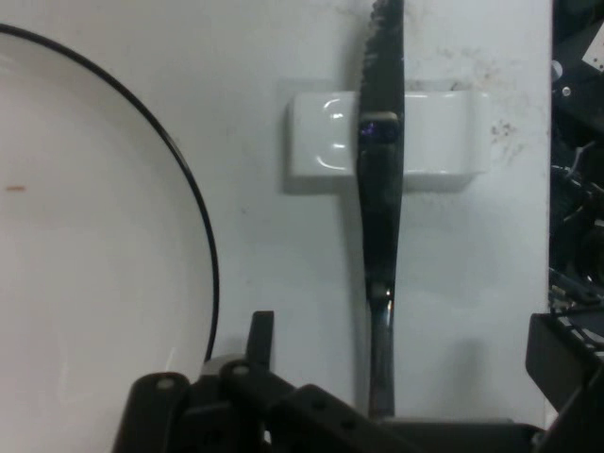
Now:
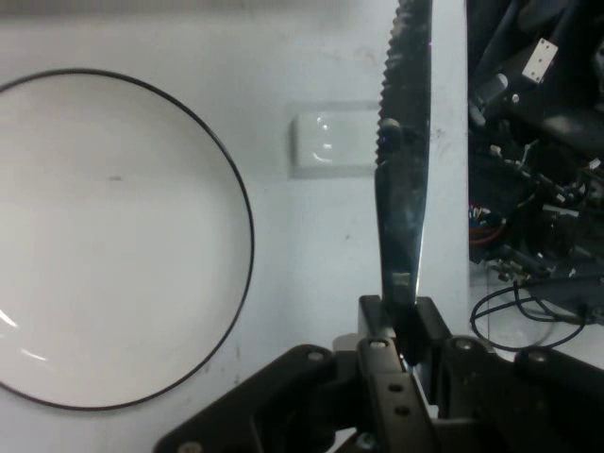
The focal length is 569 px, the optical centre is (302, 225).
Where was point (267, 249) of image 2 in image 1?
[246, 297]
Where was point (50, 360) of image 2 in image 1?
out of view
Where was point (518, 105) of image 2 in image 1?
[569, 99]
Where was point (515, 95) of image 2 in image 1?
[566, 88]
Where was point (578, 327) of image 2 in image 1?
out of view
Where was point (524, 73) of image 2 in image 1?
[584, 59]
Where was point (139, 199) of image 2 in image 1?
[54, 220]
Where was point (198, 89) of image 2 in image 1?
[146, 56]
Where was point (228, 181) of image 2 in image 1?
[188, 196]
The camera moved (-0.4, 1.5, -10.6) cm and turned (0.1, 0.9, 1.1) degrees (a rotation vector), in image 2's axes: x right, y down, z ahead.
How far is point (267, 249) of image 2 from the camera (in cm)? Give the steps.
Same point in image 1: (246, 297)
Lens distortion: small
With the camera's turn undone = (246, 297) rotated by (-0.1, -0.9, -1.1) degrees = (238, 299)
Disparity in y = 299 - 249 = 50 px
Pixels from centre = 299 - 225 = 74 px
Depth = (focal length × move down - pixels from centre × move ahead) / disparity = (569 × 1.5 - 74 × (-10.6)) / 50 = (853.5 - (-784.4)) / 50 = 1637.9 / 50 = 32.8 cm
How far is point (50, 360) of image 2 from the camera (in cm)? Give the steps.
Same point in image 1: out of view, so can't triangulate
Depth by eye ≈ 31.9 cm
